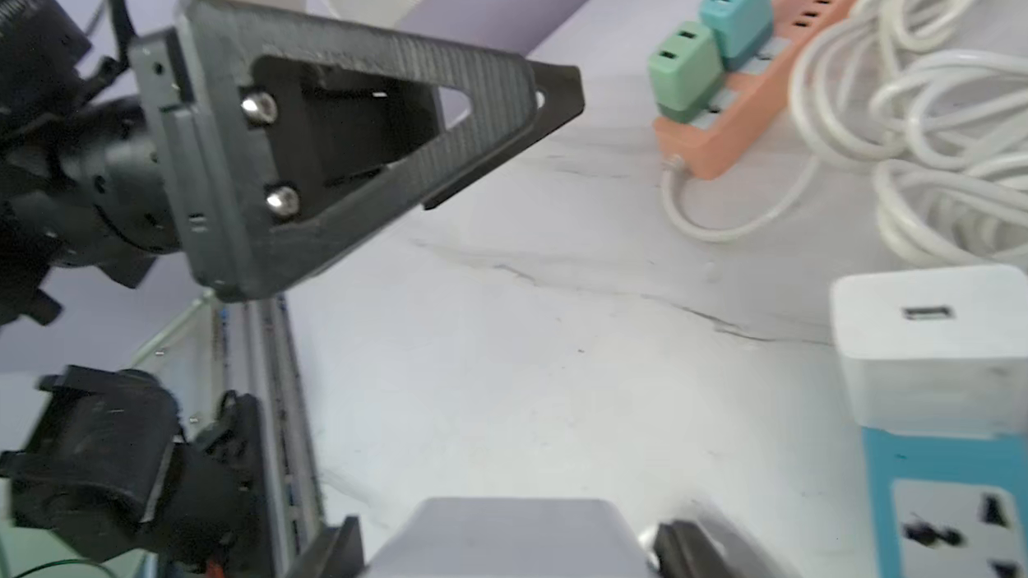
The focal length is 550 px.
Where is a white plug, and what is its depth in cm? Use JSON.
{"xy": [942, 335], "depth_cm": 17.6}
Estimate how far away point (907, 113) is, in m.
0.279
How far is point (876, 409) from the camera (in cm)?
20.5
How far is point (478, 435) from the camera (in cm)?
34.8
